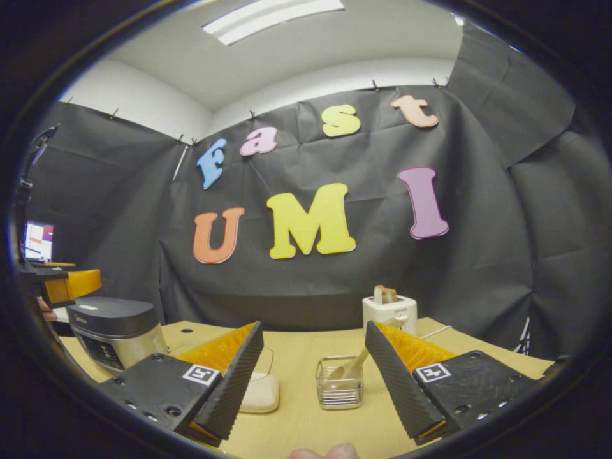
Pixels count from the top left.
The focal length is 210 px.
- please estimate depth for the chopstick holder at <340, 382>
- about 10 inches
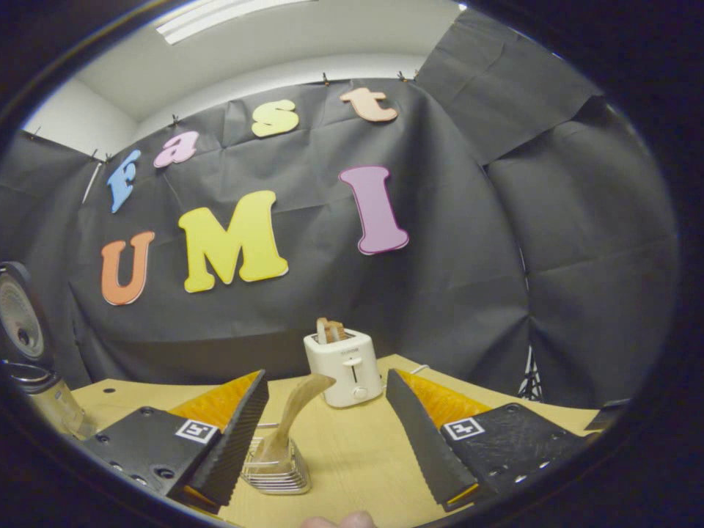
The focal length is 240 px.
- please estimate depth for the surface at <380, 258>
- about 28 inches
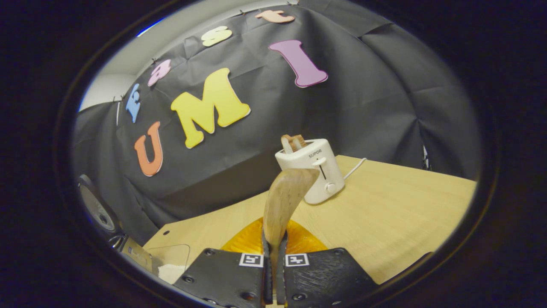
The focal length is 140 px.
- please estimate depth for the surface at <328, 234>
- about 9 inches
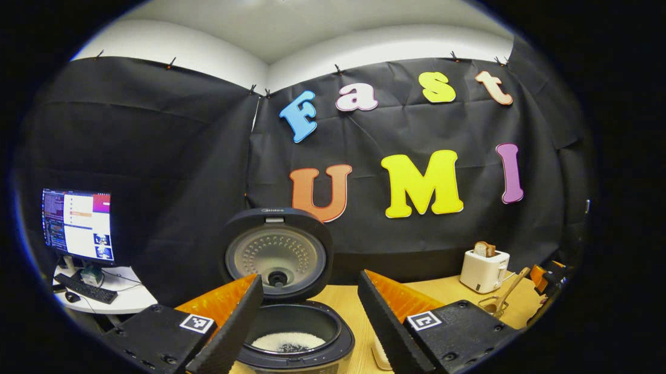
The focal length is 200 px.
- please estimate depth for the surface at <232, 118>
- about 37 inches
